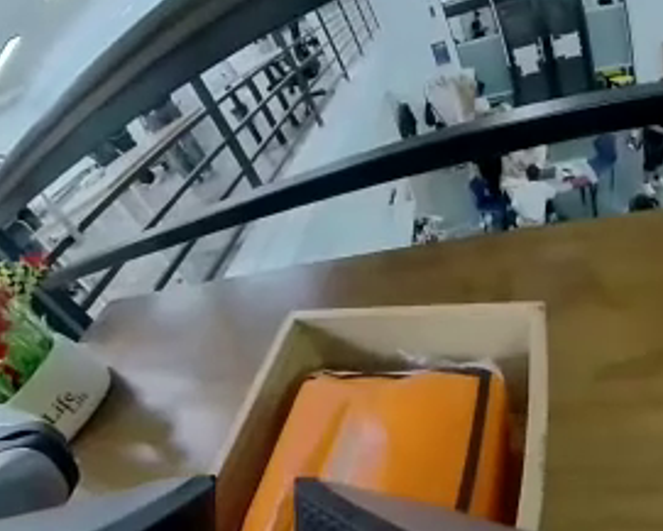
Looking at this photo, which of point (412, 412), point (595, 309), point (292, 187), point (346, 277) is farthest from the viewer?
point (292, 187)

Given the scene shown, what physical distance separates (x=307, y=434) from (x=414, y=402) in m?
0.046

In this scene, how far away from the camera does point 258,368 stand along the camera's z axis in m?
0.291

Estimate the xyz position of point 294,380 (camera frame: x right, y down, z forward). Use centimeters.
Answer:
(-1.8, 5.8, 18.2)

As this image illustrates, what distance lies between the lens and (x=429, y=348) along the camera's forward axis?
169mm

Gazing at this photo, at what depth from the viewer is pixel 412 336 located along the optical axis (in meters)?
0.170

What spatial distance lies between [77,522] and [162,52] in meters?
0.364

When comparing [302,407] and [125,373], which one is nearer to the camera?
[302,407]

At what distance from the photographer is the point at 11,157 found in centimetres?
42.1

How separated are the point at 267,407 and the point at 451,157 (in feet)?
0.966

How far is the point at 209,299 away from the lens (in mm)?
405

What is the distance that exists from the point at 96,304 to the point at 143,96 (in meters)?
0.976

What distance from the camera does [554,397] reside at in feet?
0.603

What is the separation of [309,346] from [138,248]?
1.505ft

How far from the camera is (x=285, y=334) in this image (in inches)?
7.23

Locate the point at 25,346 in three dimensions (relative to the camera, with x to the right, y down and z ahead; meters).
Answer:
(-0.302, 0.076, 0.284)

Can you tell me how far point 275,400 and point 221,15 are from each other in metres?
0.295

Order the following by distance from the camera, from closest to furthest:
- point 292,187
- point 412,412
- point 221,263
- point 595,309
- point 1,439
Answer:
point 1,439 → point 412,412 → point 595,309 → point 292,187 → point 221,263

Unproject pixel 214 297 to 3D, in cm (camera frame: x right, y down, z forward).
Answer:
(-13.3, 3.5, 40.6)

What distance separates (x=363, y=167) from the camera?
15.05 inches

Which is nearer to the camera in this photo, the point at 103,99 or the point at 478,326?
the point at 478,326

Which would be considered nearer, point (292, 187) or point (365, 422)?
point (365, 422)

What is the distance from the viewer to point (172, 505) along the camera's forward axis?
7.0 centimetres
